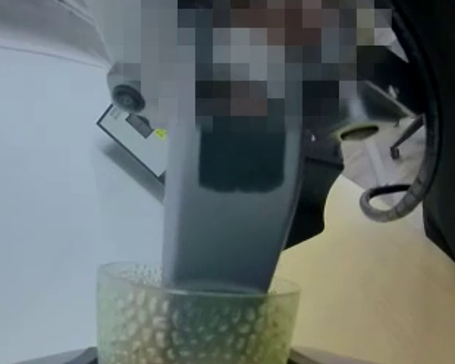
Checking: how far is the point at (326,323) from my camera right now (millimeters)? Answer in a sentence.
The point at (326,323) has a depth from the camera of 209 millimeters.
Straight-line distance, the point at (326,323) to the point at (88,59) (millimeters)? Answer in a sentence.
A string stretched from the point at (326,323) to the point at (88,59) would measure 2904 millimeters.
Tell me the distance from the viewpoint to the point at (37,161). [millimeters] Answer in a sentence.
In this image, the depth of the point at (37,161) is roughly 597 millimeters.
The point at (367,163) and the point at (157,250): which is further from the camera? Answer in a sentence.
Of the point at (367,163) and the point at (157,250), the more remote from the camera is the point at (367,163).
